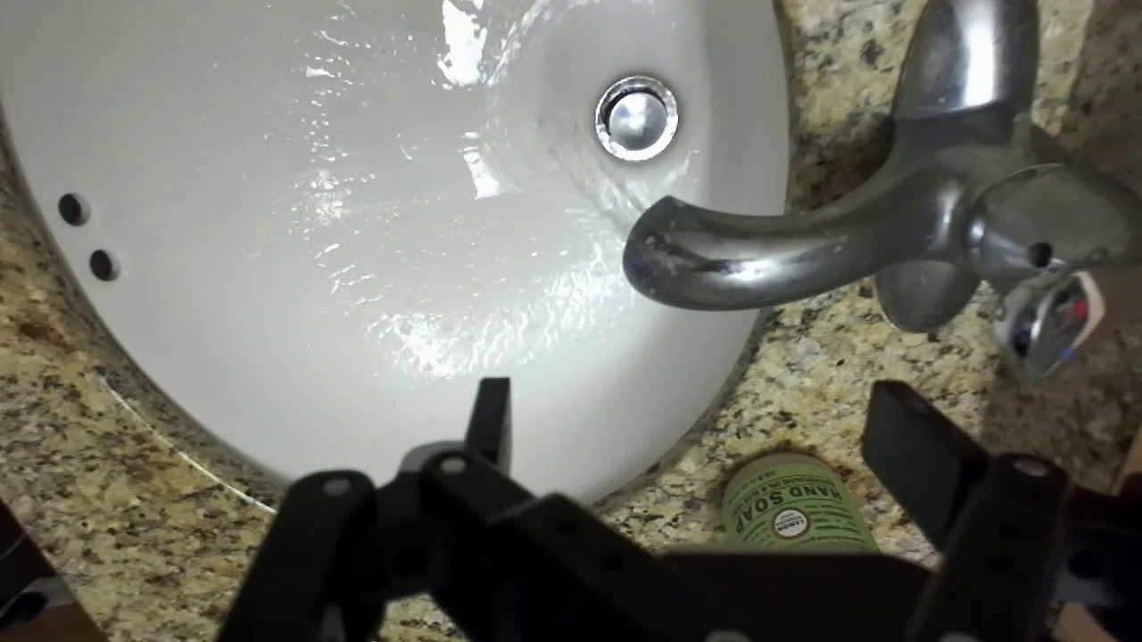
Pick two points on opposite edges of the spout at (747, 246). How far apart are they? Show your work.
Actual size ≈ 11.4 cm
Opposite edges: (623, 265), (949, 218)
Size in pixels = sqrt((949 - 623)^2 + (265 - 218)^2) = 329 px
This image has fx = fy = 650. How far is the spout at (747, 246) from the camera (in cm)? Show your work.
Distance from the camera = focal length * actual size / size in pixels = 650 * 11.4 / 329 = 22.5 cm
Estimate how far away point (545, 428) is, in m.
0.439
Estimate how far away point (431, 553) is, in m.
0.114
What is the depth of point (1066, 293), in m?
0.139
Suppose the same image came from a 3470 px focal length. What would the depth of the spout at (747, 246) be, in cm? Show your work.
Distance from the camera = focal length * actual size / size in pixels = 3470 * 11.4 / 329 = 120.2 cm
